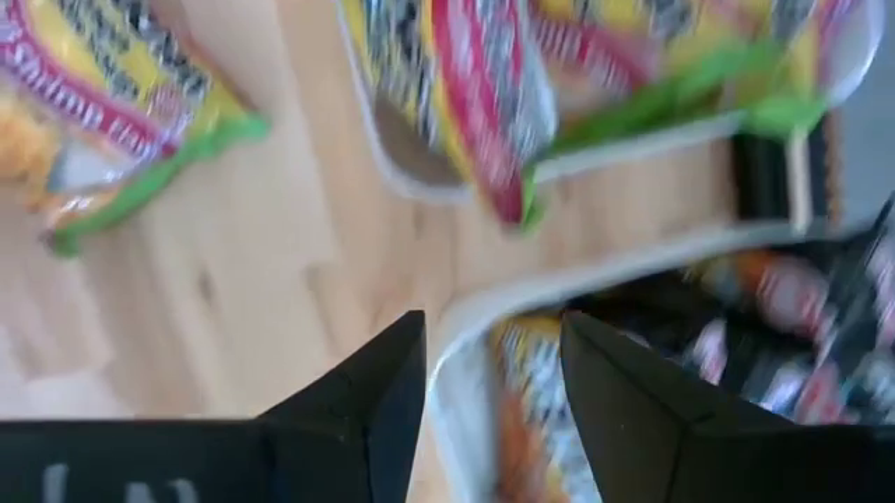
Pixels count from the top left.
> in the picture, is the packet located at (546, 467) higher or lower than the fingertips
lower
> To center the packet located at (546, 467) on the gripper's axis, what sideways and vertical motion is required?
right: 3.0 centimeters, down: 10.3 centimeters
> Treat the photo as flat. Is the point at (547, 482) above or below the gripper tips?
below
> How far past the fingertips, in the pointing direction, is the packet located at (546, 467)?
5.8 centimeters
